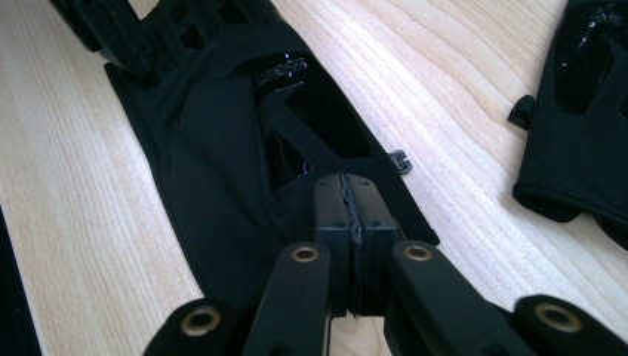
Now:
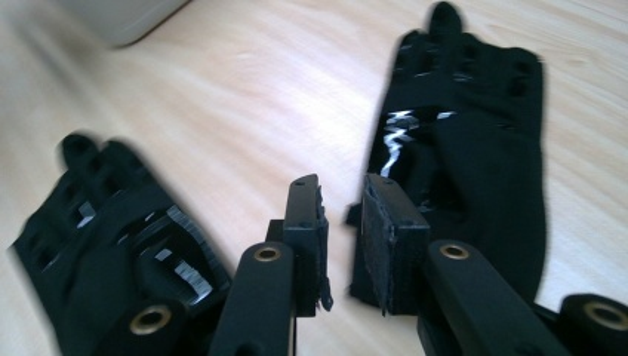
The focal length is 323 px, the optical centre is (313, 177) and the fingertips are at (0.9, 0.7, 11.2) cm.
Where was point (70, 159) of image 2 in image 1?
out of view
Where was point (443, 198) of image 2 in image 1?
out of view
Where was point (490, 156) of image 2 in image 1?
out of view
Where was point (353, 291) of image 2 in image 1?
[515, 193]
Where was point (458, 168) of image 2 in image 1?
out of view
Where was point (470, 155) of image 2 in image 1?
out of view
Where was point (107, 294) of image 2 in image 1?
[223, 129]
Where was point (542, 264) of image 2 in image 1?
out of view
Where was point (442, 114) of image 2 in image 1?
out of view
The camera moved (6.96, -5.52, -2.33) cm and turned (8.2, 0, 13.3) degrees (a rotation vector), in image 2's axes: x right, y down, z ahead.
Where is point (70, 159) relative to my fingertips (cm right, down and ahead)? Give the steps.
Same point in image 1: out of view, so can't triangulate
Depth by eye: about 22.1 cm
Right of the camera: about -16.8 cm
Down from the camera: about -1.3 cm
Offset = (right, down, depth) - fingertips = (-16.8, -1.3, 22.1) - (0.9, 0.7, 11.2) = (-17.7, -2.0, 10.9) cm
Between the fingers? no
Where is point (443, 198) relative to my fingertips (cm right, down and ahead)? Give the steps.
Same point in image 1: out of view, so can't triangulate
Depth by eye: about 17.6 cm
Right of the camera = (x - centre x) * depth / focal length = (443 - 313) * 17.6 / 323 = 7.1 cm
Down from the camera = (y - centre y) * depth / focal length = (198 - 177) * 17.6 / 323 = 1.1 cm
Offset = (right, down, depth) - fingertips = (7.1, 1.1, 17.6) - (0.9, 0.7, 11.2) = (6.2, 0.4, 6.4) cm
Between the fingers? no
